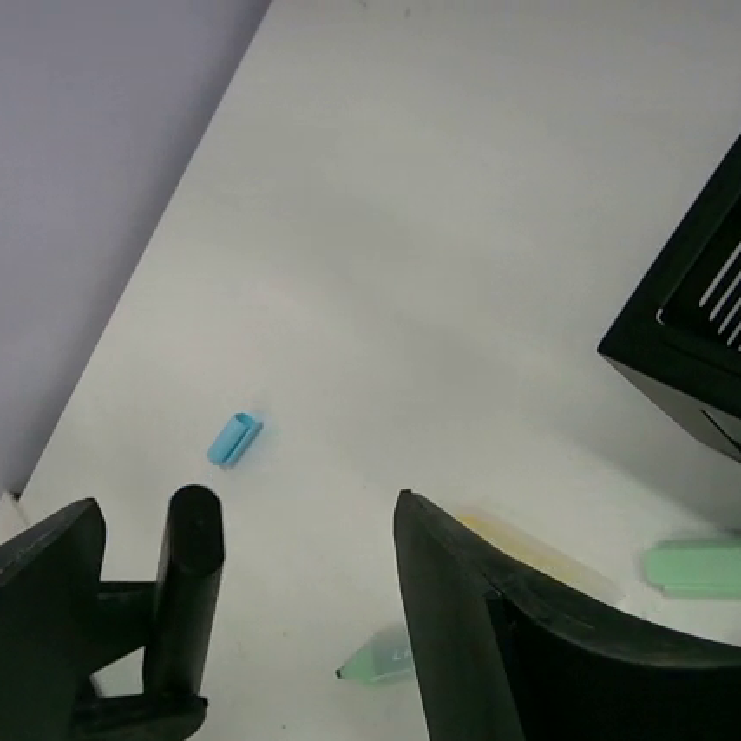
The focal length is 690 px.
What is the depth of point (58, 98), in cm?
58.0
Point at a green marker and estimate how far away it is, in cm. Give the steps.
Position in the image: (382, 660)
Edge pixels: (368, 640), (378, 682)
Span in the image = sqrt((378 - 368)^2 + (682 - 640)^2) = 43 px
Real span: about 2.2 cm
Depth = focal length * real span / span in the image = 690 * 2.2 / 43 = 35.3 cm
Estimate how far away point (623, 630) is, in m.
0.075
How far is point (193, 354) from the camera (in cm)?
56.7
